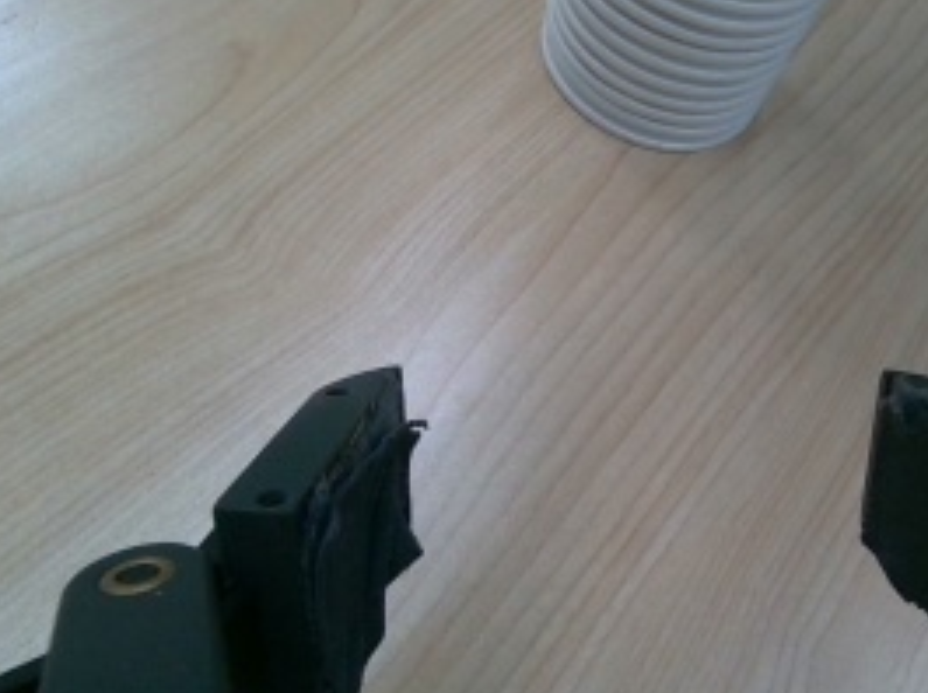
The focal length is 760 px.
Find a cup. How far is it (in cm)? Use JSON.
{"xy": [663, 57], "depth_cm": 19.8}
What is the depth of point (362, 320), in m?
0.182
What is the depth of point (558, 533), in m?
0.171
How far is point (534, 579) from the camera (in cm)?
16.5
